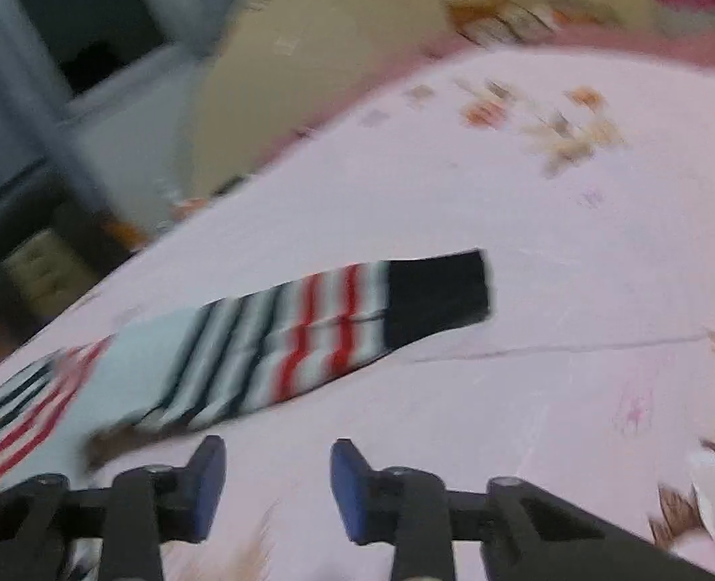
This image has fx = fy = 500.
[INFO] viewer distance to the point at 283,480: 28cm
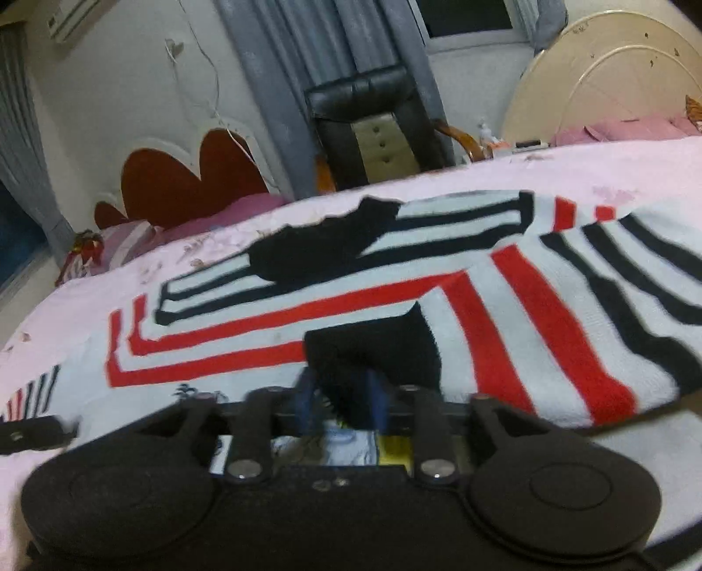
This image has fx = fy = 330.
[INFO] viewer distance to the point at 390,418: 9cm
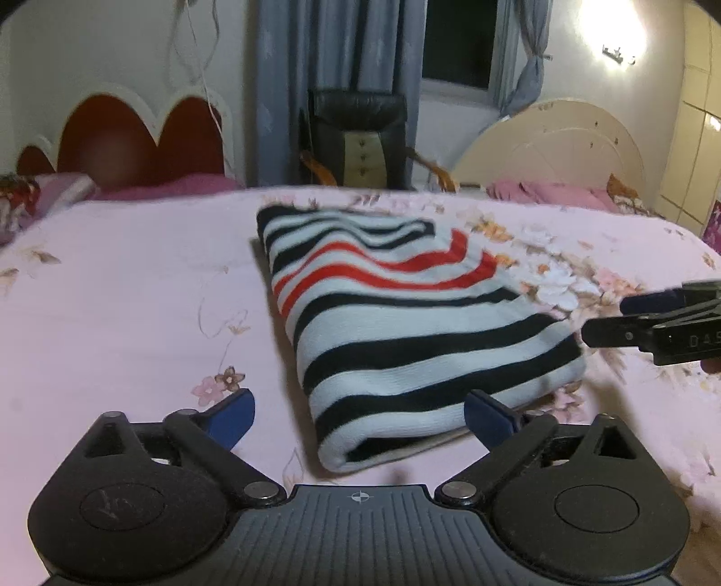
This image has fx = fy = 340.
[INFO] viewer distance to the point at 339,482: 19cm
